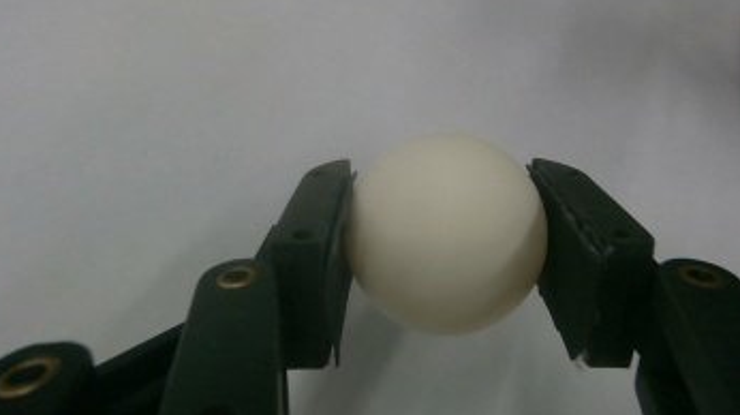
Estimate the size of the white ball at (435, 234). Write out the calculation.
Real span ≈ 3.3 cm
Edges: (347, 234), (546, 234)
Apparent span = 546 - 347 = 199 px
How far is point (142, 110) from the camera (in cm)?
15.2
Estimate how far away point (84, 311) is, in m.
0.117
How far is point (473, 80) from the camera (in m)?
0.187
